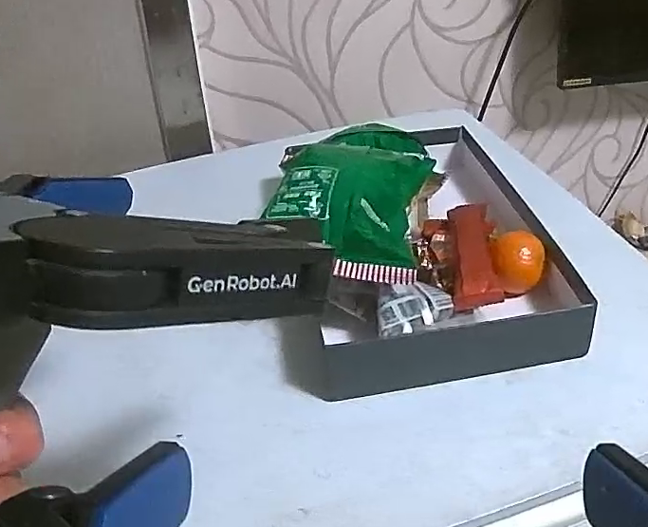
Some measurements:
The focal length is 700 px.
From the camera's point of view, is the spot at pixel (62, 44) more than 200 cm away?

no

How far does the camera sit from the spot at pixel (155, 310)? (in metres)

The camera is 0.176 m from the spot at pixel (155, 310).

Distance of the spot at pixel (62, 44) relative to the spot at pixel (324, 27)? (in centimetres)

I get 31.8 cm.

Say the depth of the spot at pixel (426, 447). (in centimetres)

About 38.5 cm from the camera.

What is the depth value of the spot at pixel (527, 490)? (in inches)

The depth is 13.8 in.

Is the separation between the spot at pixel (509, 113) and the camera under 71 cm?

no

